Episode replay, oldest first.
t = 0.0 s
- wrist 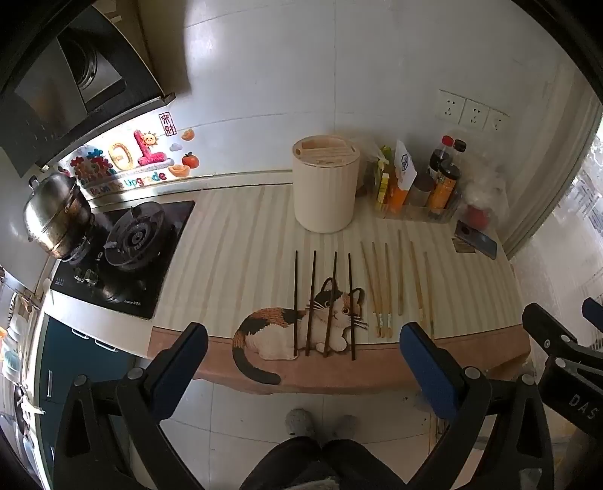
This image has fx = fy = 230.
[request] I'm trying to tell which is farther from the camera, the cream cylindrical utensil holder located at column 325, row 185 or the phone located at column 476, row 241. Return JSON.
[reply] {"answer": "phone"}
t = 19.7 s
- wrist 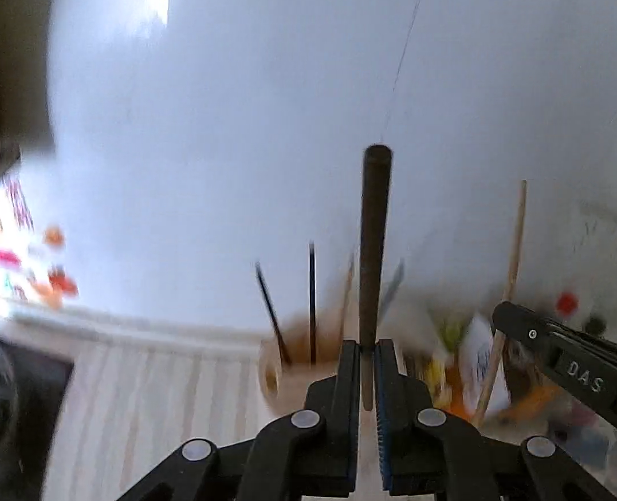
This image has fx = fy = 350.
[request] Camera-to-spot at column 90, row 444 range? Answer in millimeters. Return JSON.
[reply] {"answer_mm": 381}
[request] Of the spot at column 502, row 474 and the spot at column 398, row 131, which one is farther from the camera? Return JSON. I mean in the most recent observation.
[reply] {"answer": "spot at column 398, row 131"}
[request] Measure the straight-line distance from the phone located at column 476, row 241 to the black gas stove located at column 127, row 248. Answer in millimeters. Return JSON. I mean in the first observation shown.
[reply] {"answer_mm": 979}
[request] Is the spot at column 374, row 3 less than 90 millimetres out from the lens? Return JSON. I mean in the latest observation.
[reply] {"answer": false}
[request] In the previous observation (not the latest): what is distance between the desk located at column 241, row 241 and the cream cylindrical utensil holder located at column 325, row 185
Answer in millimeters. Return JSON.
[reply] {"answer_mm": 249}
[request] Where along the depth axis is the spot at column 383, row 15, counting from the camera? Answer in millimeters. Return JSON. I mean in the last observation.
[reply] {"answer_mm": 231}
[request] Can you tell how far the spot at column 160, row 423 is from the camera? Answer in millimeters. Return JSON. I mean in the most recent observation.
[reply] {"answer_mm": 428}
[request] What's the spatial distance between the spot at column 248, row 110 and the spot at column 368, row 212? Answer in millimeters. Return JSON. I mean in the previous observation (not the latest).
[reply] {"answer_mm": 401}
